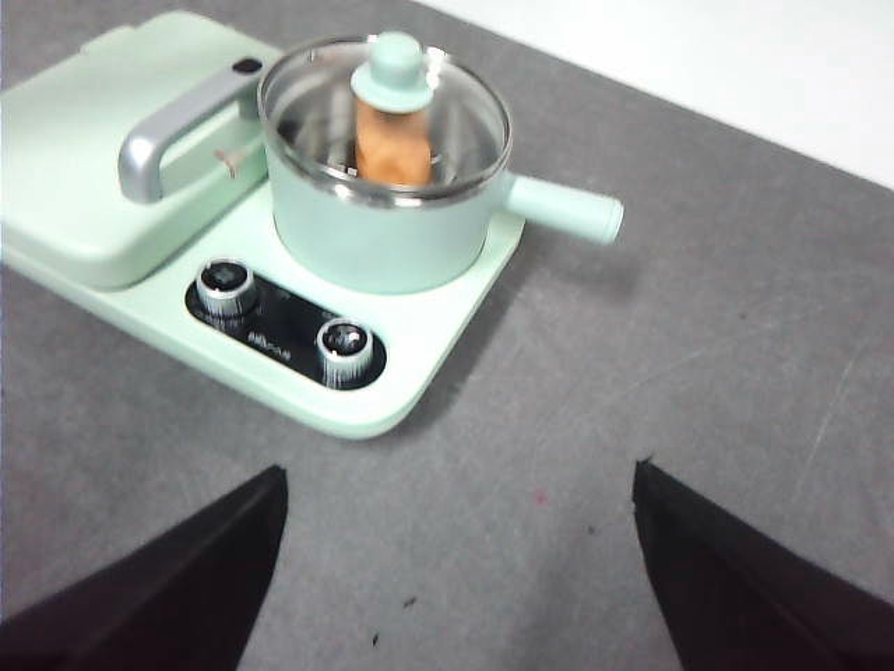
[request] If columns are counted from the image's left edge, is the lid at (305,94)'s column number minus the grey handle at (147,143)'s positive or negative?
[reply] positive
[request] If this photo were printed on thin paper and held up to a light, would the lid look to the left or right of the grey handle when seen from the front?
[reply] right
